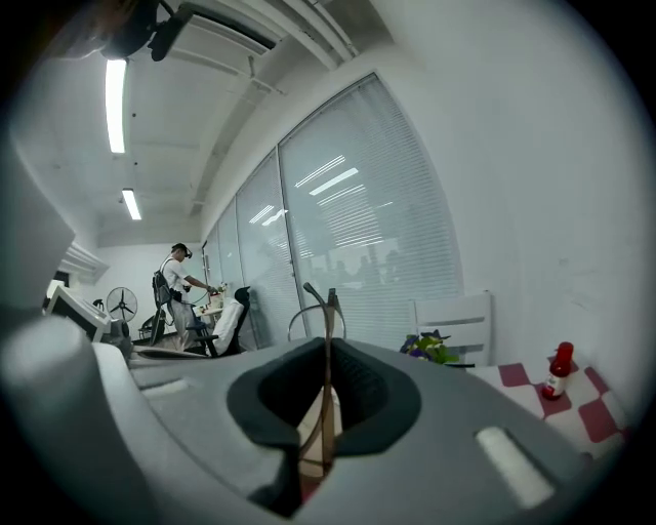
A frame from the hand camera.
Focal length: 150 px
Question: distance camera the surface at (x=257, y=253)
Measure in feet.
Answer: 5.2 feet

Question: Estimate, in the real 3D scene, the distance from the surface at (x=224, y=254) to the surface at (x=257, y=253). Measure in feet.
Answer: 4.0 feet

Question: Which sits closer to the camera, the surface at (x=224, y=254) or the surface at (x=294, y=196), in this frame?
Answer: The surface at (x=294, y=196)

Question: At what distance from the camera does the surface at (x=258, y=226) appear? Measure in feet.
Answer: 5.1 feet

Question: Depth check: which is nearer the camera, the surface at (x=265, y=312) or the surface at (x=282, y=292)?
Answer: The surface at (x=282, y=292)

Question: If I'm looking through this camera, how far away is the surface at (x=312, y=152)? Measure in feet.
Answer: 3.4 feet

